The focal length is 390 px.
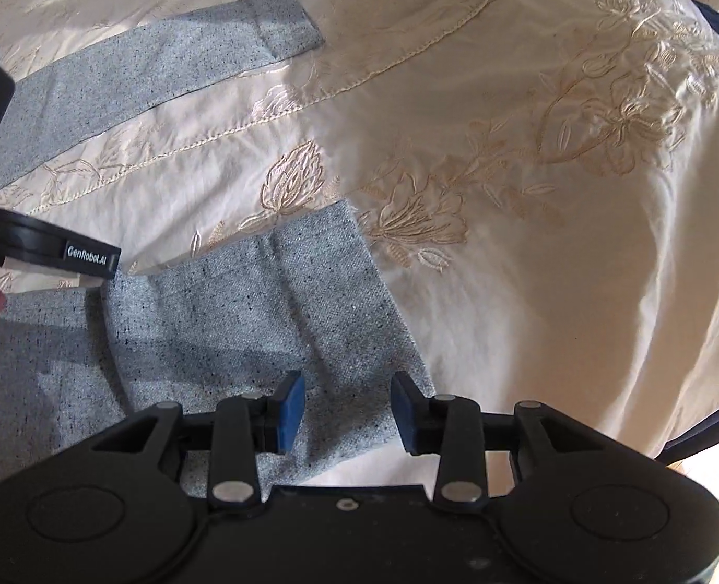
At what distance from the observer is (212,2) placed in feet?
1.088

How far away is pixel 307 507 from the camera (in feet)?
0.180

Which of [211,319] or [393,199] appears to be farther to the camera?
[393,199]

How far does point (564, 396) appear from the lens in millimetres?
177

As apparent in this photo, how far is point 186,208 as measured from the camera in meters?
0.230

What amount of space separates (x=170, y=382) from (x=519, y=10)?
0.318 m

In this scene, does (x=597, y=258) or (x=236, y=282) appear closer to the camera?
(x=597, y=258)

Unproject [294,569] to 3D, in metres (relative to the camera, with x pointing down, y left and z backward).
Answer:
(0.037, 0.008, -0.042)

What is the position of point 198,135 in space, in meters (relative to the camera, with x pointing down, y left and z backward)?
(-0.117, 0.119, -0.257)

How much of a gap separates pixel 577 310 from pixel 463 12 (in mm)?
229

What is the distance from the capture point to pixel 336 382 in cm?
18.4

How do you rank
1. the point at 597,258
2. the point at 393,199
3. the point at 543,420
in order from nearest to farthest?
1. the point at 543,420
2. the point at 597,258
3. the point at 393,199

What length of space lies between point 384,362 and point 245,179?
0.148 metres

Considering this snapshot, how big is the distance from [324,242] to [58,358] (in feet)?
0.599

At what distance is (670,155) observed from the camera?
0.141 metres

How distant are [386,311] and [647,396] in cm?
16.5

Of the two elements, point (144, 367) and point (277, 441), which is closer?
point (277, 441)

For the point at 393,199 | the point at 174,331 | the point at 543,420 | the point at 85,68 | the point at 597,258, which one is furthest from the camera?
the point at 85,68

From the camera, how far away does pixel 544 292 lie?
0.189 metres

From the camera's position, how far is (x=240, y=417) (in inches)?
3.25

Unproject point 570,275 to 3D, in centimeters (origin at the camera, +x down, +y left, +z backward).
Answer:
(-0.8, -10.9, -18.1)

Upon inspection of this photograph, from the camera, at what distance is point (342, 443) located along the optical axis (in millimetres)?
175

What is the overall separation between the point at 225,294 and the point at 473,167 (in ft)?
0.509
